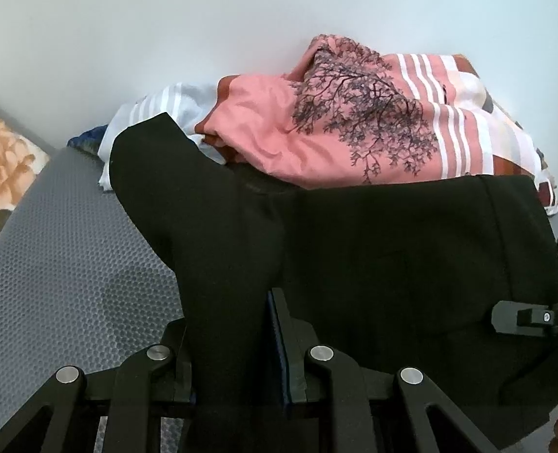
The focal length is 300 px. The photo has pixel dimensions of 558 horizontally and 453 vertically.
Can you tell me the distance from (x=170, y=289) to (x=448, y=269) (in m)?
0.21

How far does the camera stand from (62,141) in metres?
0.41

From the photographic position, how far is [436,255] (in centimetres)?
16.2

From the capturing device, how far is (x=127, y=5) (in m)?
0.28

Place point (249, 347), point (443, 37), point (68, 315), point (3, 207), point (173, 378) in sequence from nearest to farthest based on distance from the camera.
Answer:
point (173, 378) < point (249, 347) < point (68, 315) < point (3, 207) < point (443, 37)

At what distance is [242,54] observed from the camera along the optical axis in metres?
0.37

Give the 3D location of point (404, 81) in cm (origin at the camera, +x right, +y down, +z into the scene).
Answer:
(18.0, -19.7, 35.8)

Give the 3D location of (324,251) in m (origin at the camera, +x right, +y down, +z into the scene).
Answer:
(0.025, 0.013, 0.164)

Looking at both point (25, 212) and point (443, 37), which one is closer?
point (25, 212)

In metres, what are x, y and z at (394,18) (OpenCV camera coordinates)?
(0.181, -0.298, 0.342)

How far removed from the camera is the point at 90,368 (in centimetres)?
17.6

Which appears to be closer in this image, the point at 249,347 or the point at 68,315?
the point at 249,347

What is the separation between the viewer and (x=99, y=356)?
185 millimetres

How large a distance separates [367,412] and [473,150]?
0.37 meters

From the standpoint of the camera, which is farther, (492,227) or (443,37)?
(443,37)

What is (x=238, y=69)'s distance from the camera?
385 mm

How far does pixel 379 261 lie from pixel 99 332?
0.688 ft

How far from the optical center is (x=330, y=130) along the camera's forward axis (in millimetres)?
322

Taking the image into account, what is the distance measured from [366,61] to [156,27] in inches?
11.44

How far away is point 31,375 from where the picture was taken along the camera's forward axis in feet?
0.50

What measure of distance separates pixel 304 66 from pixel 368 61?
9.8cm

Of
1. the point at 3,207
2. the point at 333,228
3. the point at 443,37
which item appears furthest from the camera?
the point at 443,37

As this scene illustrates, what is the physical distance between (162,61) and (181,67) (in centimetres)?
2.9
